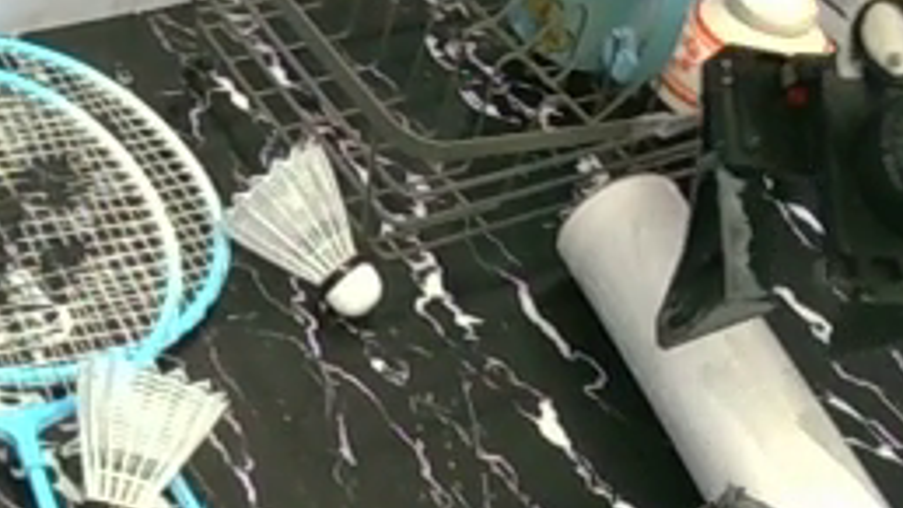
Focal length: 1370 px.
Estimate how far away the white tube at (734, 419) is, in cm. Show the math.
True size ≈ 6.1 cm
Edges: (681, 455), (801, 376)
Apparent size = √((801 - 681)² + (455 - 376)²) = 144 px
Distance from the camera = focal length × true size / apparent size = 1370 × 6.1 / 144 = 58.0 cm
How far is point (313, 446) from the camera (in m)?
0.60
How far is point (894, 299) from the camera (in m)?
0.50
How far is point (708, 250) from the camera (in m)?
0.53
